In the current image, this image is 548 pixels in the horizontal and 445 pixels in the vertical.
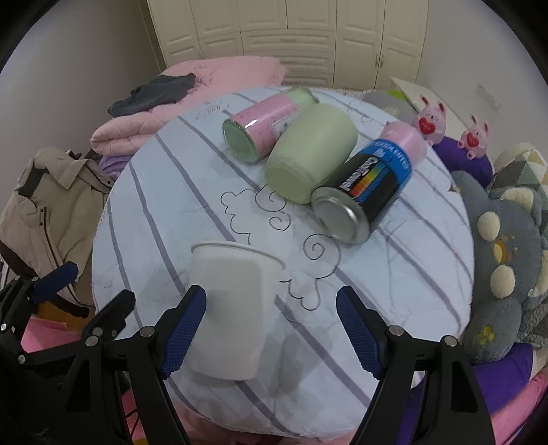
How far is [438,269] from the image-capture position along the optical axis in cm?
16.8

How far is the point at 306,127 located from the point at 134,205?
23.8 cm

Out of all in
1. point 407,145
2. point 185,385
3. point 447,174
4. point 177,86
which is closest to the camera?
point 185,385

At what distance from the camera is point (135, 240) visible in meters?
0.21

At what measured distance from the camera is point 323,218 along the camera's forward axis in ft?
0.62

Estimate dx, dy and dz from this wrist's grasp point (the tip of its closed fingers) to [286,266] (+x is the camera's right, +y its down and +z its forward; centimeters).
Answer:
(1.4, -0.8, 6.1)

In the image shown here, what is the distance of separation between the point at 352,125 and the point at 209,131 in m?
0.22

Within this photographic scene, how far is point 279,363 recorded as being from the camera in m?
0.15

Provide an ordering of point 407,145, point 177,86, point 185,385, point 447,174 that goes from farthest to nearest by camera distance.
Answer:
point 177,86 > point 447,174 > point 407,145 > point 185,385

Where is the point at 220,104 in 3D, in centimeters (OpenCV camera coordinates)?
(-9.7, -25.5, 35.2)

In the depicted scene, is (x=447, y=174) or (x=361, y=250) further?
(x=447, y=174)

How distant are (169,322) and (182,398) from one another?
0.12 meters

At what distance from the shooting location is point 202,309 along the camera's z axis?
0.11 m

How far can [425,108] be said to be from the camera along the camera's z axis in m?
0.42

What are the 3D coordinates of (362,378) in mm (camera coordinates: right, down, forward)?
(75, 117, 131)

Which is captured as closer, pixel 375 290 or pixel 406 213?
pixel 375 290

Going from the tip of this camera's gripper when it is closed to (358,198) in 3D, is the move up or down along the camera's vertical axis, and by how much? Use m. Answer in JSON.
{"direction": "up", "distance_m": 0.064}

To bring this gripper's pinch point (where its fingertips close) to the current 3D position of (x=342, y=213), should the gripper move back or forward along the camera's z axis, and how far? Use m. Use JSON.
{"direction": "forward", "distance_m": 0.031}

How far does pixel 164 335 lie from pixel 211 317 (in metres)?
0.06

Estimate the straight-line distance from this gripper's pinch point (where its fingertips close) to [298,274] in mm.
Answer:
61

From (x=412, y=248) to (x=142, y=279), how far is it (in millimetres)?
283

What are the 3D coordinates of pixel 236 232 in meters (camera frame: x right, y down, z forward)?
(-0.034, -0.002, 0.211)

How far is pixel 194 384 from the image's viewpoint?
0.14 meters

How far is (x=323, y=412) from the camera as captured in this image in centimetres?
12.0

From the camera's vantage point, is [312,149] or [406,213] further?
[406,213]

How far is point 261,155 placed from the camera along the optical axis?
24.1 centimetres

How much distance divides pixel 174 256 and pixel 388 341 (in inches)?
7.81
